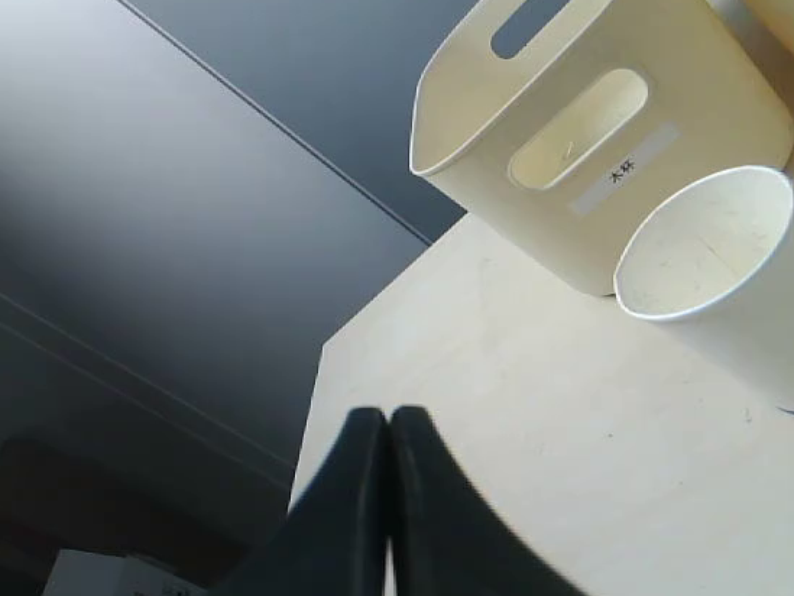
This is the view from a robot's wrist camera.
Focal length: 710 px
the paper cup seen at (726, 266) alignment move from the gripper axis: 16.0 cm to the right / 4.3 cm down
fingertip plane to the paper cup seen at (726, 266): 21.3 cm
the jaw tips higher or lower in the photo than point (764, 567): higher
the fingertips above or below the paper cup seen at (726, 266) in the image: below
